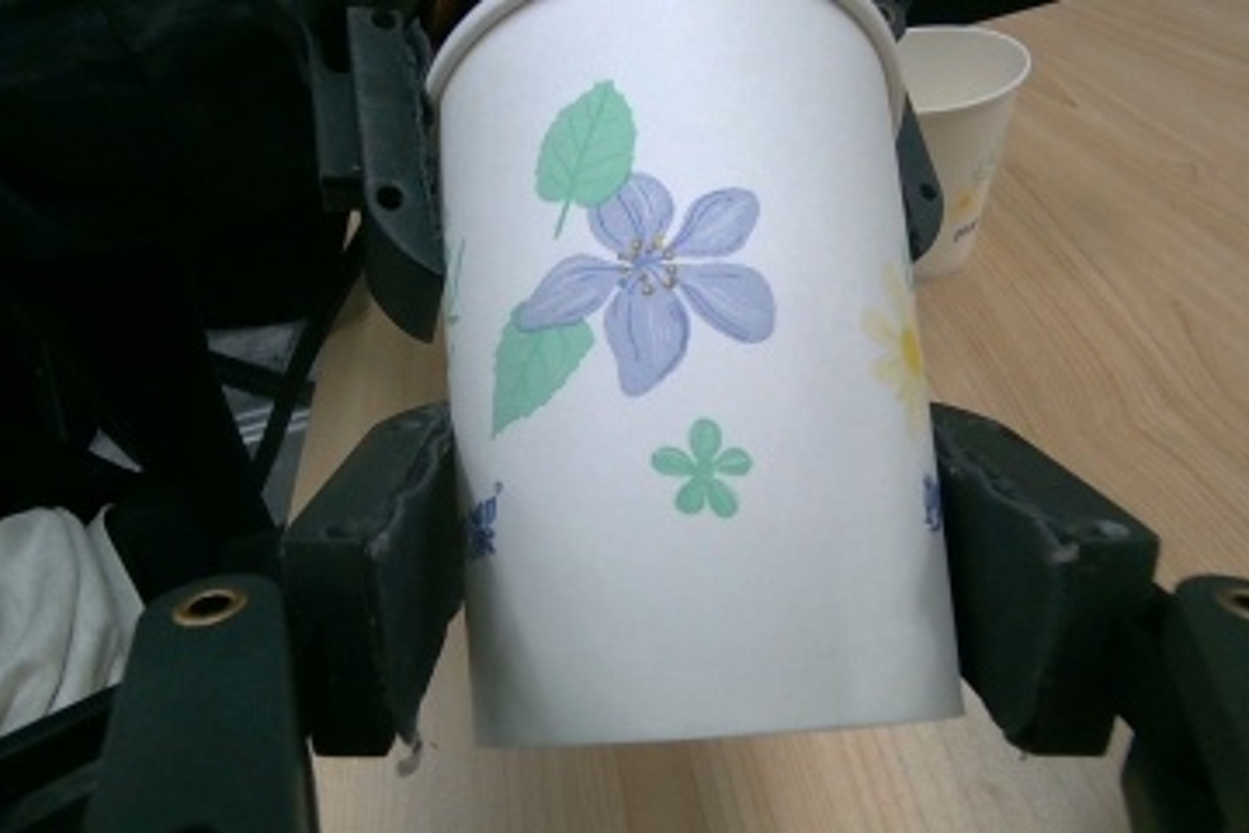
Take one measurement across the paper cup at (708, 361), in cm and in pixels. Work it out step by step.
True size ≈ 5.1 cm
Edge pixels: (453, 380), (916, 346)
Size in the image = √((916 − 453)² + (380 − 346)²) = 464 px
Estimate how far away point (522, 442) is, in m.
0.076
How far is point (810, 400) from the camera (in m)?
0.071
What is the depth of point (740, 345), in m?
0.071
